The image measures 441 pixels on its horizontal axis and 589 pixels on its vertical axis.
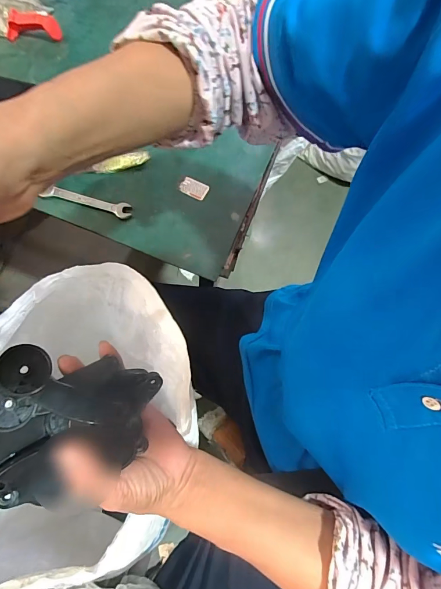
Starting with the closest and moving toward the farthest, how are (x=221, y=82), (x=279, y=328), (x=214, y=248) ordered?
(x=221, y=82) → (x=279, y=328) → (x=214, y=248)

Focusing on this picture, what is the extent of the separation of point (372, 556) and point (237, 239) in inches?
14.70

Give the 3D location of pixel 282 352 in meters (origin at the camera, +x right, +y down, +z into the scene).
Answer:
(0.069, 0.069, 0.405)

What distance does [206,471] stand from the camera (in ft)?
0.925

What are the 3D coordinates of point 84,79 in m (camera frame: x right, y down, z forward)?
(-0.079, -0.121, 0.203)

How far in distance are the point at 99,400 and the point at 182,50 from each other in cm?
23.6

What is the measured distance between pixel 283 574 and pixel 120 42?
0.394m

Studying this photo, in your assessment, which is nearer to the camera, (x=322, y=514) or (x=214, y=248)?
(x=322, y=514)

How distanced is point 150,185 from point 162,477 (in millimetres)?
391

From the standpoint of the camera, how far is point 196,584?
42.0cm

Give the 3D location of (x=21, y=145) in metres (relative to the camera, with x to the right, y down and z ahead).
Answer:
(-0.102, -0.074, 0.176)

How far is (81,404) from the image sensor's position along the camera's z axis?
228mm

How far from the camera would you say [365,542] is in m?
0.261

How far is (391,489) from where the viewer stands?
0.762 feet

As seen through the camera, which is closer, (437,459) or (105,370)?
(437,459)

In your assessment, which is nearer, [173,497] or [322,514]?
[173,497]

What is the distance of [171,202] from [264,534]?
41.5 cm

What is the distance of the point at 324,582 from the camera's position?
246 millimetres

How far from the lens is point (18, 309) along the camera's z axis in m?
0.400

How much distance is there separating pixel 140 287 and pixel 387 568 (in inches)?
13.81

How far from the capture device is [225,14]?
0.242 meters

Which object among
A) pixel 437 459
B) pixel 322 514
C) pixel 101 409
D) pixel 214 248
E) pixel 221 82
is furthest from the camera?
pixel 214 248

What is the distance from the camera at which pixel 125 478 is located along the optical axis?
0.772ft
